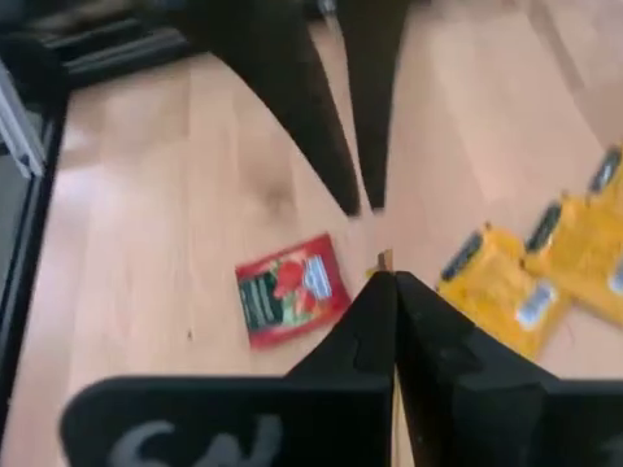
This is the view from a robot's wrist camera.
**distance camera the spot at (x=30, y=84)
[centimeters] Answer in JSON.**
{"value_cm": 45.0}

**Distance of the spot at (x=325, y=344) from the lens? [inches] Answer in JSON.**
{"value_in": 2.8}

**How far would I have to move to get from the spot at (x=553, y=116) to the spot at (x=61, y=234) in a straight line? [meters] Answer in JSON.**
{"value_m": 0.424}

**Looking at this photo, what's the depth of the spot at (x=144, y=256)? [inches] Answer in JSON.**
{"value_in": 14.0}

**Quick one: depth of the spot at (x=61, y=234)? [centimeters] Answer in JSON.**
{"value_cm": 39.0}

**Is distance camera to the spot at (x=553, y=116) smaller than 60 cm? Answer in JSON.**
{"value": true}

